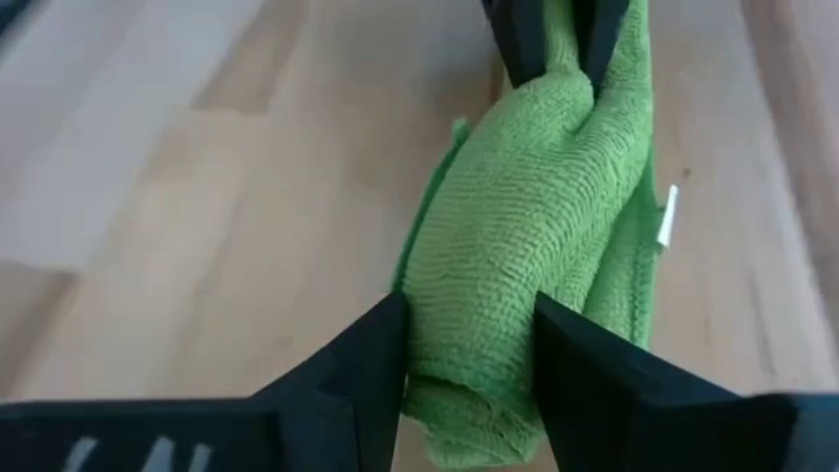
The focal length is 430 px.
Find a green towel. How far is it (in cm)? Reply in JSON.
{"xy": [540, 215], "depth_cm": 9.5}
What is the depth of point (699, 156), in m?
0.139
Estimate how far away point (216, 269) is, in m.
0.132
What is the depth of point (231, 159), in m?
0.152
